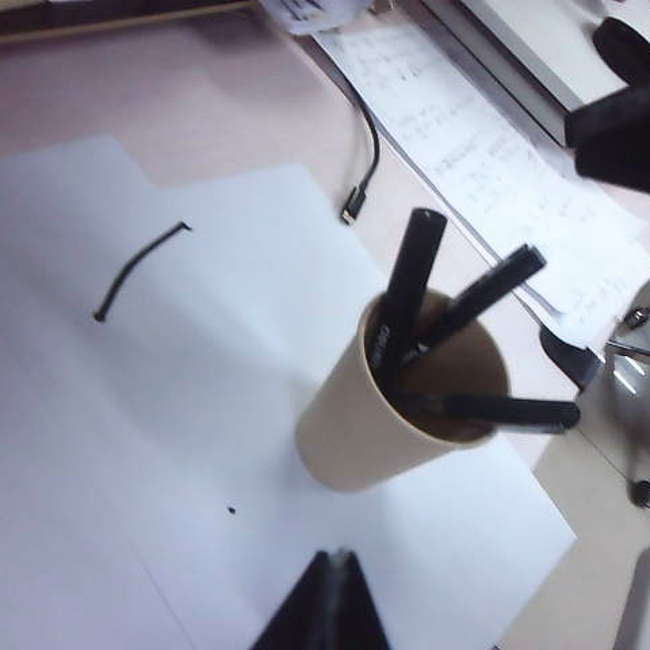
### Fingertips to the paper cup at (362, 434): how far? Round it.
16cm

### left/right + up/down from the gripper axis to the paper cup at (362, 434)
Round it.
1cm left, 8cm down

